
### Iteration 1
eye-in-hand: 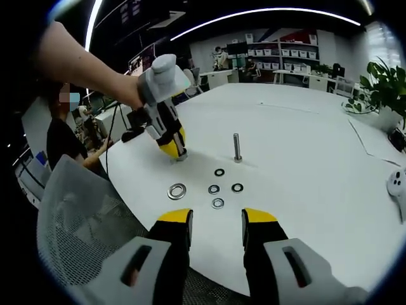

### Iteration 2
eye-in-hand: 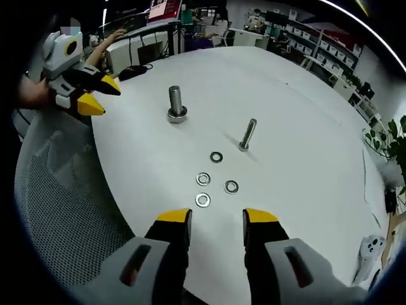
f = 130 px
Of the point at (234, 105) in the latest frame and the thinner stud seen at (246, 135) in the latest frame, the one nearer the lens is the thinner stud seen at (246, 135) in the latest frame.
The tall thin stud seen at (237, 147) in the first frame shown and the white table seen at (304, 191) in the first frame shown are 151 mm apart.
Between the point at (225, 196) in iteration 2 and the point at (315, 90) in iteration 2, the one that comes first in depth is the point at (225, 196) in iteration 2.
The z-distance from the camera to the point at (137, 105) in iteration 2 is 268 mm.
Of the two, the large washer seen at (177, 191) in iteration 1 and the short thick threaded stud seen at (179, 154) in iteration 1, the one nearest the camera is the large washer.
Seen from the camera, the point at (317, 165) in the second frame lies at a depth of 206 mm.
